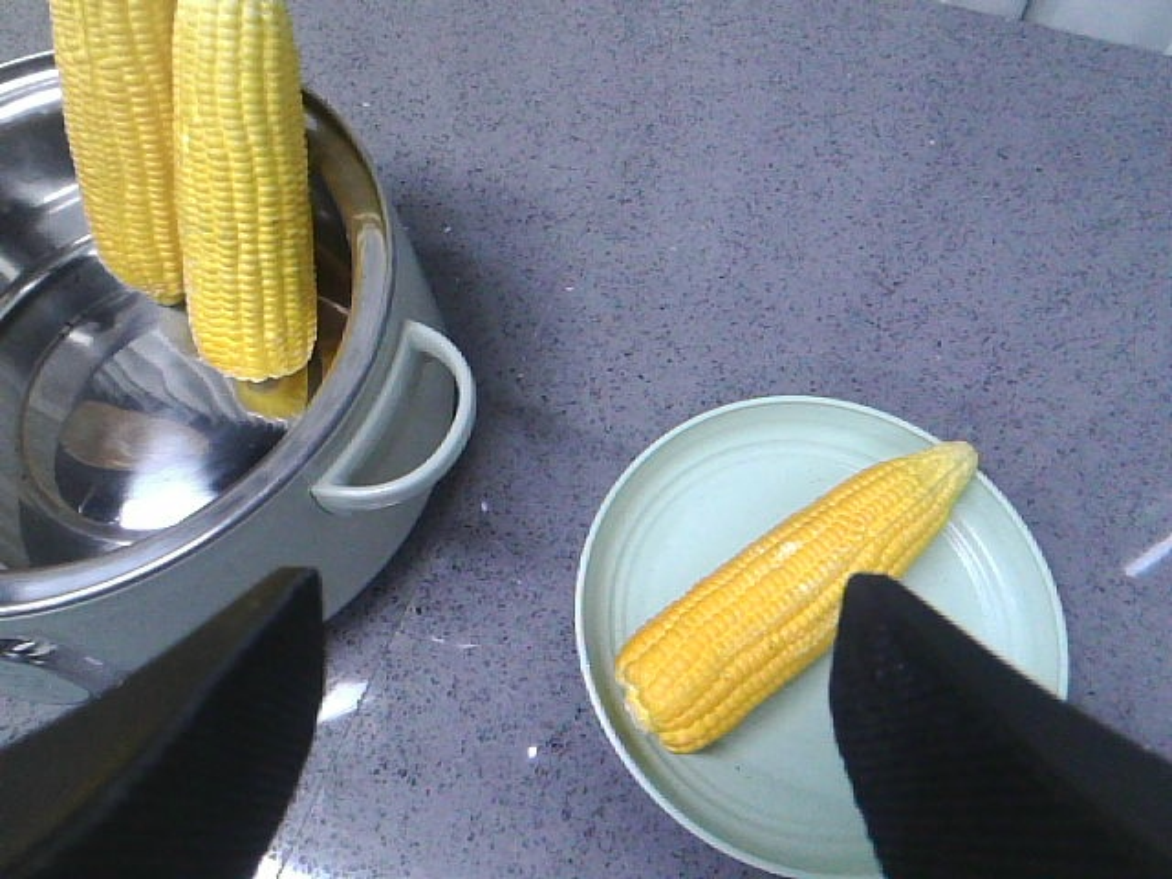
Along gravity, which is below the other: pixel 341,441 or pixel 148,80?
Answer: Pixel 341,441.
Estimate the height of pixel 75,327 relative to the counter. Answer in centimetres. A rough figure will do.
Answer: Around 4 cm.
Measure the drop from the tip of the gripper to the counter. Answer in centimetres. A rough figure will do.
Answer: Around 28 cm.
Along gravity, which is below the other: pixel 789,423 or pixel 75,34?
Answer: Pixel 789,423.
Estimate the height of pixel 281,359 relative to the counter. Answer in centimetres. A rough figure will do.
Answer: Around 8 cm.
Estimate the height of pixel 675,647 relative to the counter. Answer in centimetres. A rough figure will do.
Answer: Around 5 cm.
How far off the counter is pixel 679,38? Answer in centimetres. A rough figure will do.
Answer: Around 0 cm.
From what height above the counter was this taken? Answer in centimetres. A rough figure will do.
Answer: Around 40 cm.
